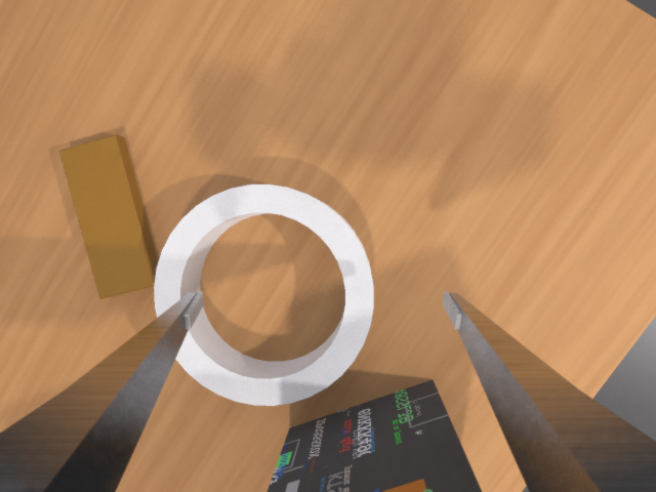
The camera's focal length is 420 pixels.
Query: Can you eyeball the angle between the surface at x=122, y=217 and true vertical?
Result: 90 degrees.
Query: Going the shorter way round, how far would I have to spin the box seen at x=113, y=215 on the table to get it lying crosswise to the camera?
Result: 76 degrees.
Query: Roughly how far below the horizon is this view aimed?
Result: 84 degrees.
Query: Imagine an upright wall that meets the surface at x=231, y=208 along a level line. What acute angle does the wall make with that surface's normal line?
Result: 0 degrees.
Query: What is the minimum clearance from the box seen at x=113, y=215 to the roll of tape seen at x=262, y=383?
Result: 0.007 m.
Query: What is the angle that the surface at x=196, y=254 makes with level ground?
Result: 89 degrees.
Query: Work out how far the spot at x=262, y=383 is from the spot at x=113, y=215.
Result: 0.110 m.
